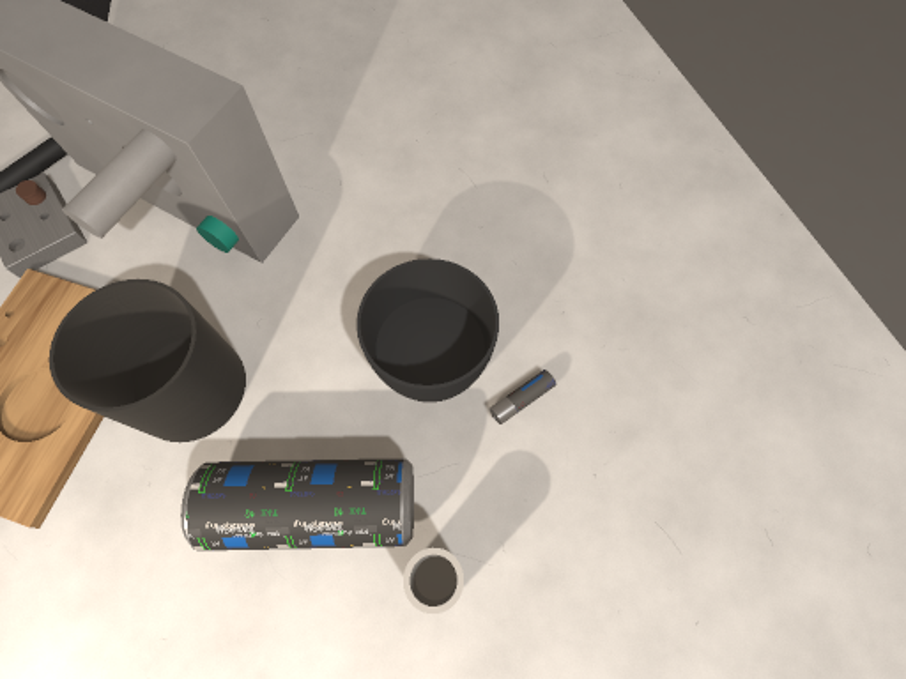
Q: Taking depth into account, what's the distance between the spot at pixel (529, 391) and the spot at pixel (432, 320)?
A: 9.0 centimeters
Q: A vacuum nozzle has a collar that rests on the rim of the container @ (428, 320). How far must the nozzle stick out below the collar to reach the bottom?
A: 4.6 centimeters
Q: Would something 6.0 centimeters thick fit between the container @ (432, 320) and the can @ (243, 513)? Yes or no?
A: no
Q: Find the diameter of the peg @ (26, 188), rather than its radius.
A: 1.6 centimeters
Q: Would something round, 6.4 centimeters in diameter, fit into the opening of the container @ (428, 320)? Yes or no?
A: yes
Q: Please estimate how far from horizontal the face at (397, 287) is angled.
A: 85 deg
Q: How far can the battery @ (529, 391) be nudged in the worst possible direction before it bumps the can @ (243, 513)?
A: 6.7 centimeters
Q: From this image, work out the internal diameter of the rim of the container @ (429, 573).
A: 2.7 centimeters
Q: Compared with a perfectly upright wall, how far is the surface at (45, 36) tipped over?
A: 90 deg
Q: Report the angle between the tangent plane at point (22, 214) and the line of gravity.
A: 89 deg
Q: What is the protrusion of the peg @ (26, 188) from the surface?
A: 1.1 centimeters
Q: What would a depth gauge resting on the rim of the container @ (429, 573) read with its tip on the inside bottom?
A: 4.8 centimeters
